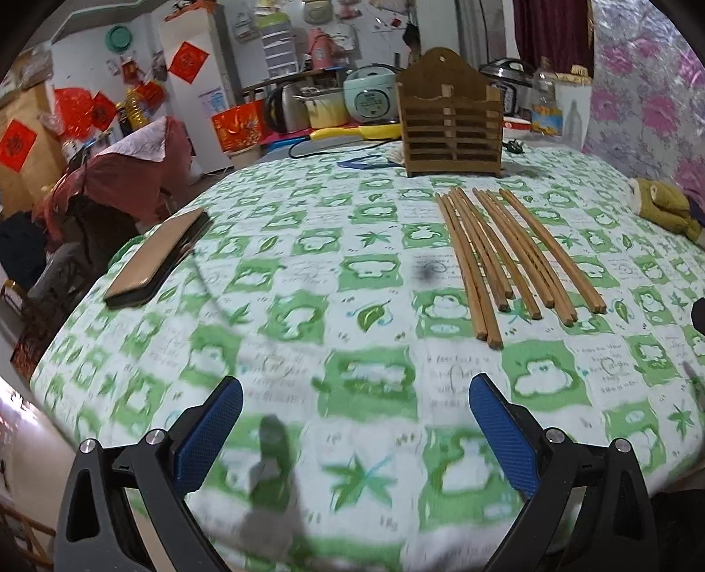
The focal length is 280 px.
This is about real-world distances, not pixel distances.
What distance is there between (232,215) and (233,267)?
14.6cm

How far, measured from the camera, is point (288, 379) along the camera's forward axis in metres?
0.13

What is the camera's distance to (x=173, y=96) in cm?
187.2

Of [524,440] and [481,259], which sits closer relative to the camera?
[524,440]

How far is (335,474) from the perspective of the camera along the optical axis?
0.09 metres

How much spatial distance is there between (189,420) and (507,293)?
18.1 centimetres

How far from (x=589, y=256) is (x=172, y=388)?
0.34 metres

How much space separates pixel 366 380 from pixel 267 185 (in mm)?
392

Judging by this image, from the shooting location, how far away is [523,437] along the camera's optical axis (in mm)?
62

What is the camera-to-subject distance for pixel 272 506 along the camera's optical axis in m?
0.08

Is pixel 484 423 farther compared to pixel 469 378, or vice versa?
pixel 469 378

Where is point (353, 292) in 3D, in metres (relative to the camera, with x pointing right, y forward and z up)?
(0.000, 0.185, -0.004)

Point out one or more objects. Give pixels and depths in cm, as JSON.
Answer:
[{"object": "chopsticks", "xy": [506, 254], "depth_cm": 19.4}, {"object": "phone", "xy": [159, 258], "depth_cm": 23.6}, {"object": "table", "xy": [311, 272], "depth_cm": 20.9}, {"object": "wooden holder", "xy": [452, 127], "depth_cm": 31.6}]

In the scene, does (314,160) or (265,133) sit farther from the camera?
(265,133)

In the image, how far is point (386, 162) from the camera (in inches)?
16.99

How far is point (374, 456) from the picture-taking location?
0.10 metres

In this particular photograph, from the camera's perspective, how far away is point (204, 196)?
0.48m

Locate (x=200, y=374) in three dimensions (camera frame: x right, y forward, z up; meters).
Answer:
(-0.088, 0.138, -0.050)
